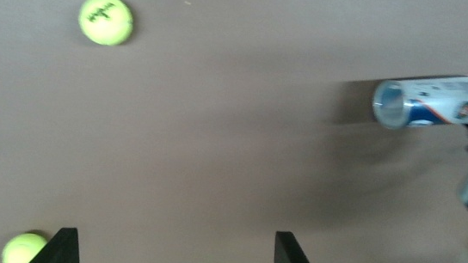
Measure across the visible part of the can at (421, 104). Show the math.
True size: about 7.6 cm
Endpoints: (420, 78), (422, 126)
Size in pixels = sqrt((422 - 420)^2 + (126 - 78)^2) = 48 px
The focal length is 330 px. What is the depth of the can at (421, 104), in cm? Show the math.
Depth = focal length * true size / size in pixels = 330 * 7.6 / 48 = 52.2 cm
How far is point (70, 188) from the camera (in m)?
0.577
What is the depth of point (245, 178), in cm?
60.0
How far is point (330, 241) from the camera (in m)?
0.654
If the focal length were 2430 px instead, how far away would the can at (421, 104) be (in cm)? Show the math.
Depth = focal length * true size / size in pixels = 2430 * 7.6 / 48 = 384.8 cm
